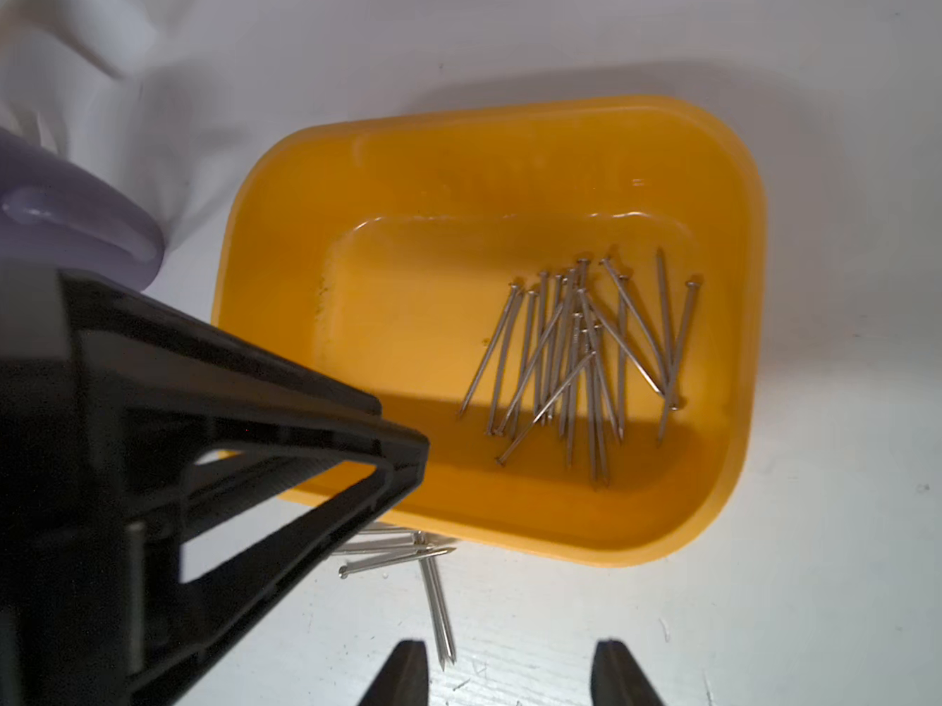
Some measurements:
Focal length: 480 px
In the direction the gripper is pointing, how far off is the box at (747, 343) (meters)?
0.089 meters.
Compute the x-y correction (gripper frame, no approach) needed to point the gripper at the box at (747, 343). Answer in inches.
The gripper should go 3.2 inches to the right and 1.2 inches up.
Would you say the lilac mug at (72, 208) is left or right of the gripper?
The answer is left.
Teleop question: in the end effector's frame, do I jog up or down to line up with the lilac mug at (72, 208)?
You'd move up.
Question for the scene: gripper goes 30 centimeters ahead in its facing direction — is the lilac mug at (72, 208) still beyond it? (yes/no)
no
